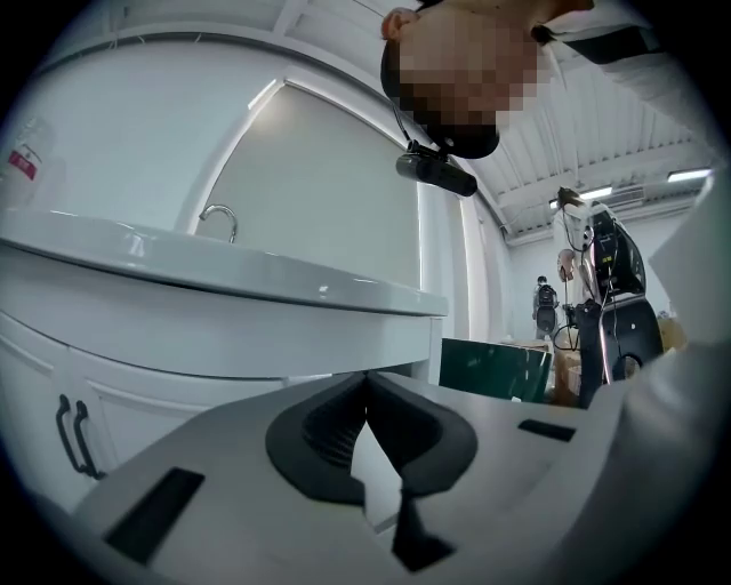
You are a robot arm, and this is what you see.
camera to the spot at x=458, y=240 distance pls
Looks like 195.2 cm.
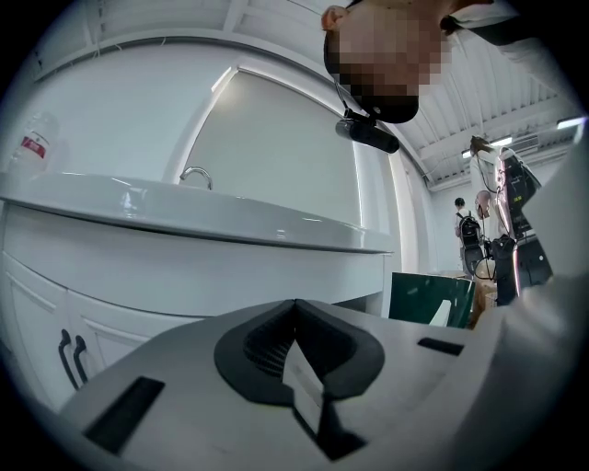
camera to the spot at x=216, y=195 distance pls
Looks like 13.4 cm.
